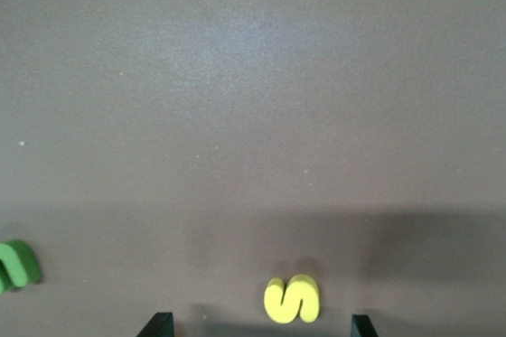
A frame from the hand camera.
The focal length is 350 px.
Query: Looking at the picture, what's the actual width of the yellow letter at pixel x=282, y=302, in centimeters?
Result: 2.5
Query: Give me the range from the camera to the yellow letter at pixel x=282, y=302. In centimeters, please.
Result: 15.9
